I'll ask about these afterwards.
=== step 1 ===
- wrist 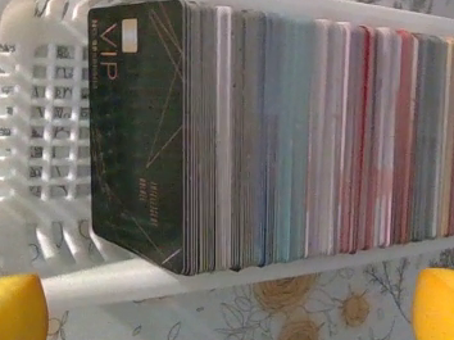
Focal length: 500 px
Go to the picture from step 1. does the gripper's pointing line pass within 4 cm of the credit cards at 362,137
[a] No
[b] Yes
[a]
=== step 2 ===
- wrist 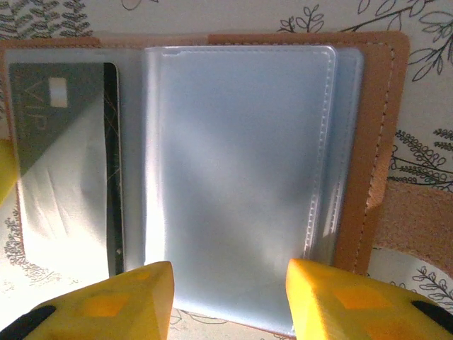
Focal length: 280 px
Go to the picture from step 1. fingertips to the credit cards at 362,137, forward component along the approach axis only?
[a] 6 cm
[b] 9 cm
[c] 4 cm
[b]
